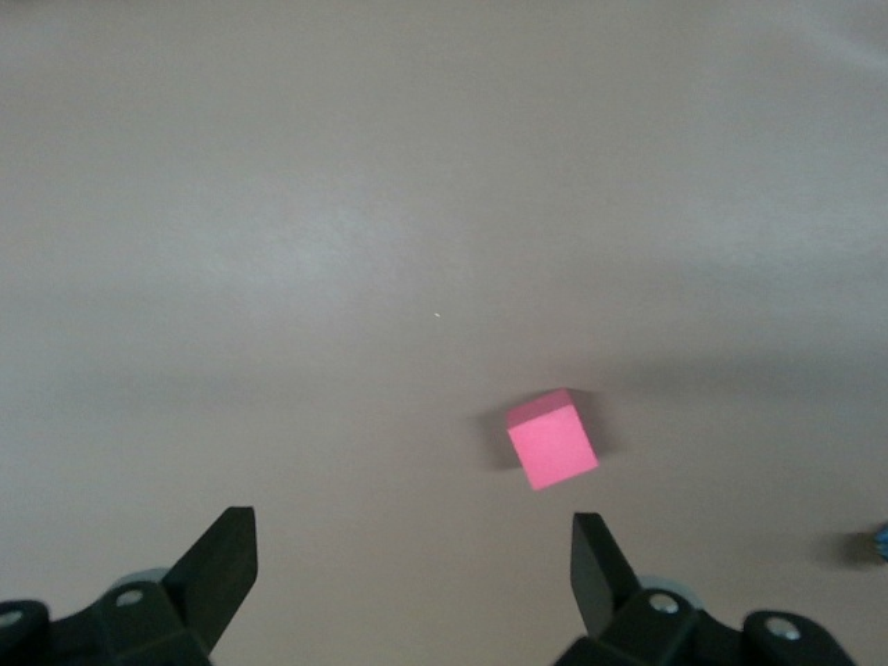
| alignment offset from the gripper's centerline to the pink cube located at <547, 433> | right: 93 millimeters, then down: 43 millimeters |
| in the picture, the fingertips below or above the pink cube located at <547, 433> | below |
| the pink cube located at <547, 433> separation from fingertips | 306 millimeters |
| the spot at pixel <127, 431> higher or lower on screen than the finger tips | higher |
